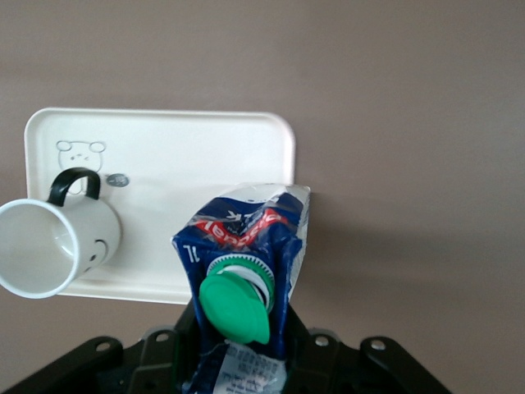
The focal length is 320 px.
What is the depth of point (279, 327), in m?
0.113
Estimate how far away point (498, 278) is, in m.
0.353
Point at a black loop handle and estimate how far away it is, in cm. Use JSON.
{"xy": [66, 178], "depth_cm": 30.5}
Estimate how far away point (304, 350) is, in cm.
10.9
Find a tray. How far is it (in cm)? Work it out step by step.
Position in the image: (162, 163)
Edge pixels: (156, 301), (160, 110)
Size in pixels = √((160 − 156)² + (301 − 110)²) = 191 px
True size ≈ 22.4 cm
Distance = focal length × true size / size in pixels = 320 × 22.4 / 191 = 37.5 cm
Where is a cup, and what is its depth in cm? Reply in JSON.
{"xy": [55, 238], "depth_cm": 36.1}
